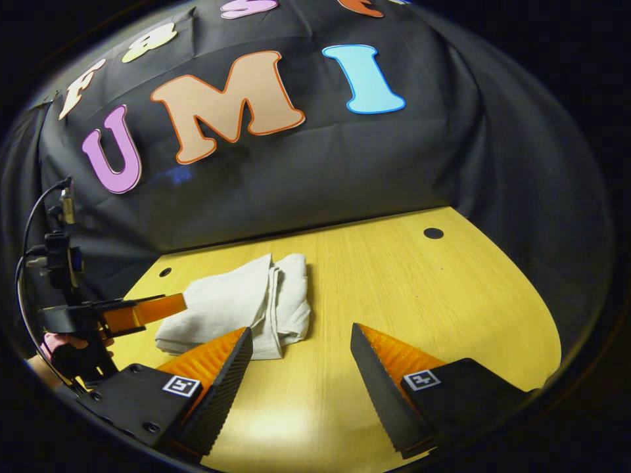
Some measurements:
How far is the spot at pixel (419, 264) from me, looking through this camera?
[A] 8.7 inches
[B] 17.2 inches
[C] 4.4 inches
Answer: [B] 17.2 inches
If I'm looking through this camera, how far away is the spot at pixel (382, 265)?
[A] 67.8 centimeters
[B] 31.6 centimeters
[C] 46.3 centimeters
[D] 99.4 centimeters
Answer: [C] 46.3 centimeters
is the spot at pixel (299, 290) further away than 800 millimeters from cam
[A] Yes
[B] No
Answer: [B] No
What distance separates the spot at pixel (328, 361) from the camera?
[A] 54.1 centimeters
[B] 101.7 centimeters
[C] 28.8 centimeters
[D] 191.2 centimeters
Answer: [C] 28.8 centimeters
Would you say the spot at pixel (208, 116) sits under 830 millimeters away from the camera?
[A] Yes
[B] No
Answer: [A] Yes
